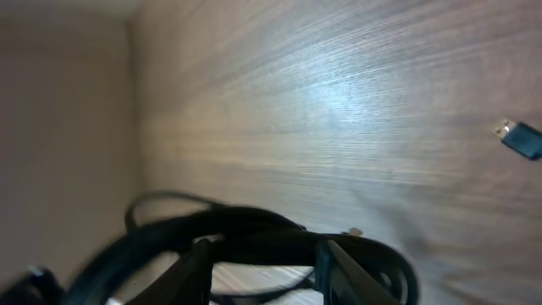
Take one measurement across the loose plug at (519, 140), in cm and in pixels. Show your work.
Physical size: about 1.9 cm
Opposite edges: (514, 150), (528, 125)
Size in the image = sqrt((528 - 514)^2 + (150 - 125)^2) = 29 px
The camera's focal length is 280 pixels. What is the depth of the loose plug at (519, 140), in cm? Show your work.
Depth = focal length * physical size / size in the image = 280 * 1.9 / 29 = 18.3 cm
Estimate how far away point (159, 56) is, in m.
0.622
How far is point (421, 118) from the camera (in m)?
0.237
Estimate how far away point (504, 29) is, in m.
0.192
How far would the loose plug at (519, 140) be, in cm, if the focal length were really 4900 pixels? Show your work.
Depth = focal length * physical size / size in the image = 4900 * 1.9 / 29 = 321.0 cm
